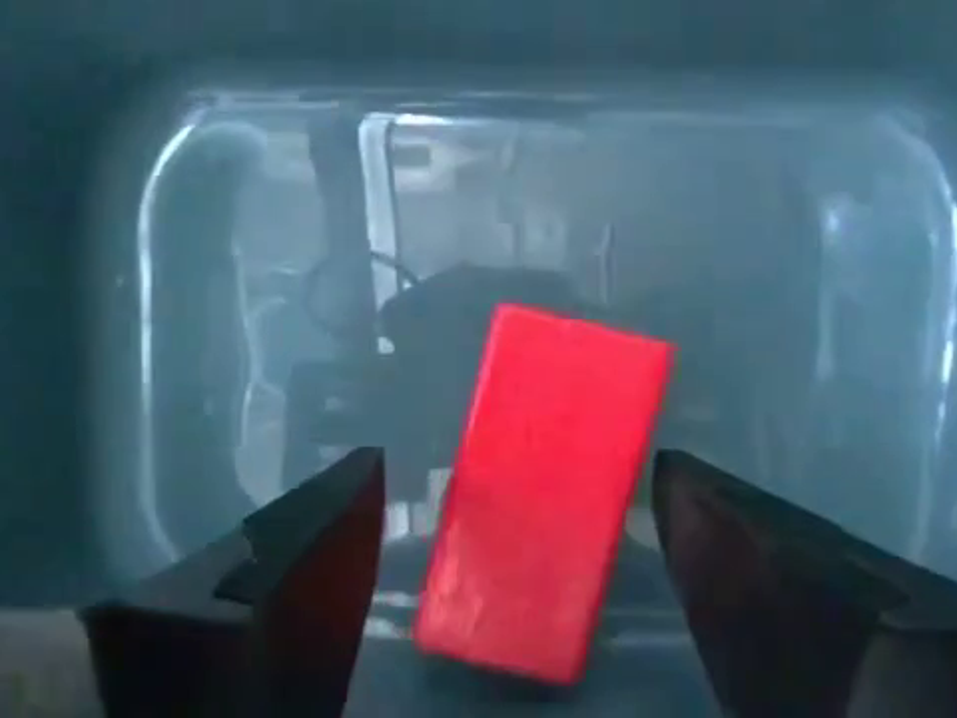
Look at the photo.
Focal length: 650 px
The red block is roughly 3.1 cm across.
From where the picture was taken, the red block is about 11.0 cm away.
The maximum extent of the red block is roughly 6.3 cm.
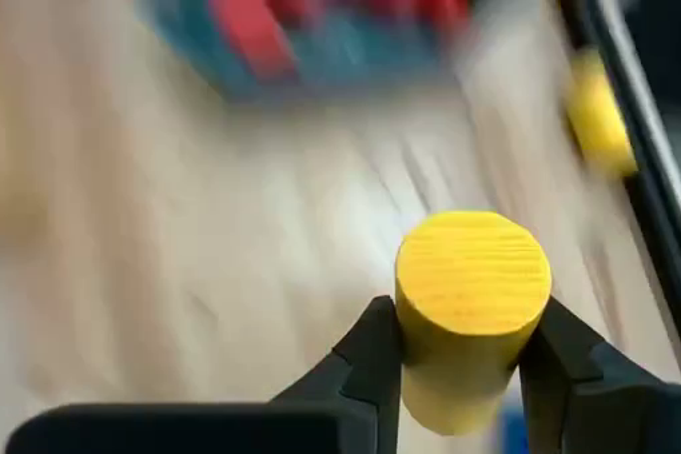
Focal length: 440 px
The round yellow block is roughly 2.6 cm across.
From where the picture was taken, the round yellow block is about 8.1 cm away.
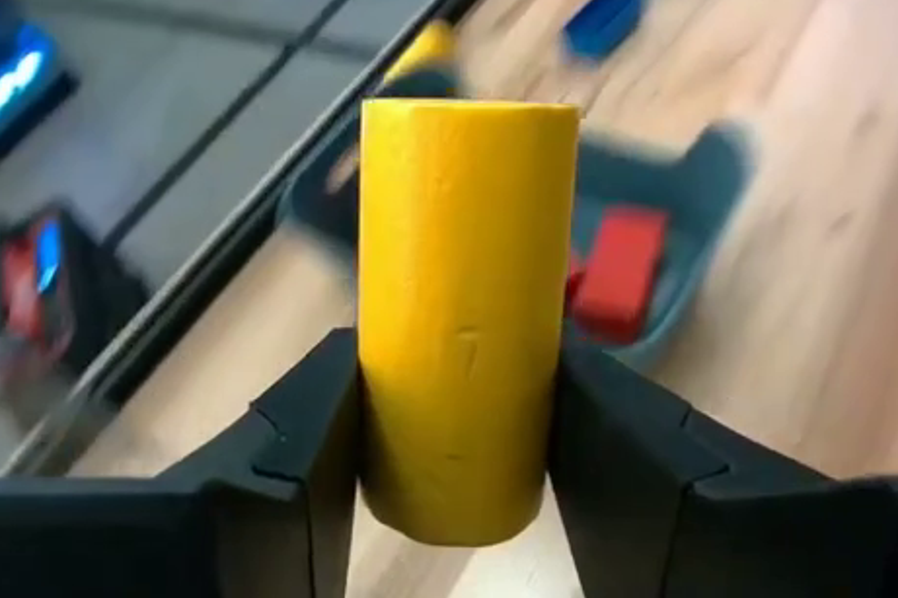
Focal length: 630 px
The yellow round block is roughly 2.8 cm across.
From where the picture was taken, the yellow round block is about 7.9 cm away.
